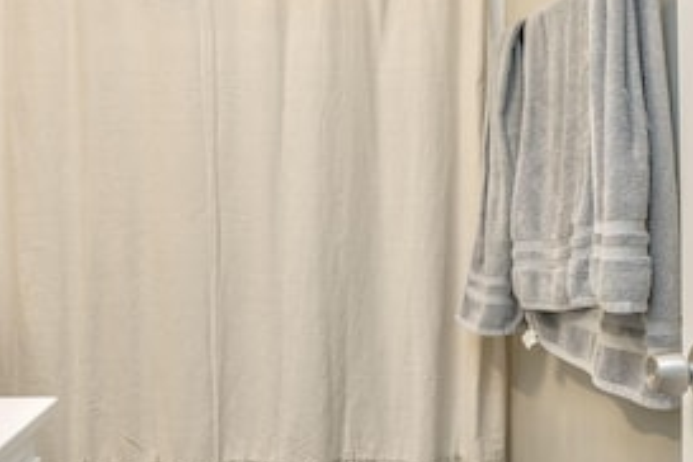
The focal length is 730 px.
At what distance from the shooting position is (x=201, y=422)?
1.88m

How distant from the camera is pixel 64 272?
186cm

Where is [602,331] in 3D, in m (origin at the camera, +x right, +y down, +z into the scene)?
(0.43, 0.17, 1.29)

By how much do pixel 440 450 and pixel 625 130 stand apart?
1095mm

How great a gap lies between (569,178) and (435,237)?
0.57m

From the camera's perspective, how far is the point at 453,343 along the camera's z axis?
76.8 inches

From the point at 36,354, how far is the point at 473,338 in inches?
44.5

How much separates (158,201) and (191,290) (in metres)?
0.25

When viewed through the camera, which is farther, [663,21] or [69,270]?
[69,270]

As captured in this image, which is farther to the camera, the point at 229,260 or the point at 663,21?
the point at 229,260

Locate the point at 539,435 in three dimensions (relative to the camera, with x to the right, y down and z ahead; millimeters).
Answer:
(450, 484, 1799)

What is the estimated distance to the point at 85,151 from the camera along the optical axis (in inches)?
72.9

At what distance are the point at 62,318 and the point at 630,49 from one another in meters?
1.46

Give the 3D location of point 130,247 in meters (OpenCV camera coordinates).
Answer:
(-0.57, 0.04, 1.87)

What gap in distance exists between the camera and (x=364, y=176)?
193cm

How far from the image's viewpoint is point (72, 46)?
1.83 m

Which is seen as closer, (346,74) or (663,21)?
(663,21)

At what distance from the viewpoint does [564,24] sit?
1.40 metres

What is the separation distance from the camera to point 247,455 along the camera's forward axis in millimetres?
1900

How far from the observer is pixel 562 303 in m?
1.39

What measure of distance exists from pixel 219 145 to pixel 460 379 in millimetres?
875
